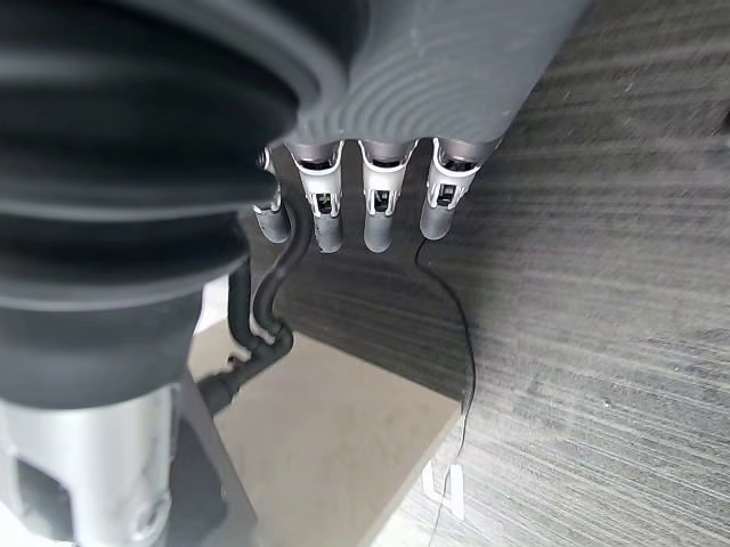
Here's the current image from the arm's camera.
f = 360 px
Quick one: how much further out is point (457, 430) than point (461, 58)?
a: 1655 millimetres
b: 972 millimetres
b
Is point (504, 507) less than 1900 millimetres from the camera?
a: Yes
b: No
a
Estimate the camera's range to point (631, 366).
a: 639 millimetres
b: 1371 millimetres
a
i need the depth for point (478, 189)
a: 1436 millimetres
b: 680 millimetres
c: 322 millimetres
b
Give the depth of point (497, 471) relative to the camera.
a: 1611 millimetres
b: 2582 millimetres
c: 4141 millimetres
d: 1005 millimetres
d
